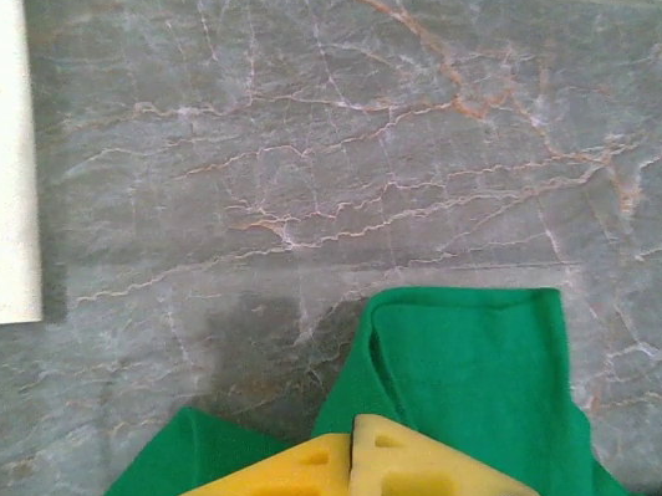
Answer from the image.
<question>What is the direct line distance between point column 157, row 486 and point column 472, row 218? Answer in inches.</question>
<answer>about 5.4 inches</answer>
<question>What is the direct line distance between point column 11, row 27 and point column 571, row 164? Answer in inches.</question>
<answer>about 7.7 inches</answer>
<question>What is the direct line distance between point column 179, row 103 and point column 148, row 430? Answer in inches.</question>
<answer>about 4.3 inches</answer>
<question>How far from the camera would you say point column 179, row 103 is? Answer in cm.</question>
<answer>about 17.0 centimetres</answer>
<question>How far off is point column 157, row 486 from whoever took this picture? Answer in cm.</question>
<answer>about 14.2 centimetres</answer>
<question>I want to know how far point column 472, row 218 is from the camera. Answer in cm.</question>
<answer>about 18.0 centimetres</answer>
